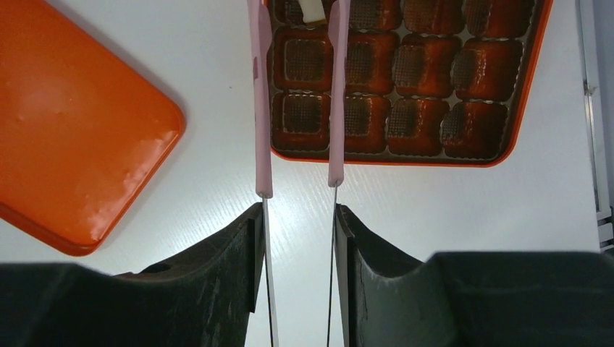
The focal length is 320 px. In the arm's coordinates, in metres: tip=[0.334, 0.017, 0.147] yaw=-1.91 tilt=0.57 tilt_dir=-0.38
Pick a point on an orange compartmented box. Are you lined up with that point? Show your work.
Orange compartmented box: pixel (93, 126)
Where the gripper would land: (302, 164)
Gap right in the image ≈ -0.182 m
Gap up in the image ≈ 0.022 m
Image right, in the arm's axes = (cos(yaw), sin(yaw)) = (cos(-1.91), sin(-1.91)) = (-0.333, -0.943)
Image up, in the arm's axes = (-sin(yaw), cos(yaw)) = (0.943, -0.333)
Move = gap right × image right + gap up × image up = -0.182 × (-0.333, -0.943) + 0.022 × (0.943, -0.333) = (0.081, 0.164) m
New position = tip + move = (0.334, 0.017) + (0.081, 0.164) = (0.415, 0.181) m
Length of the move = √(0.081² + 0.164²) = 0.183 m
Lined up (within 0.02 m)? 0.183 ≥ 0.02, so no
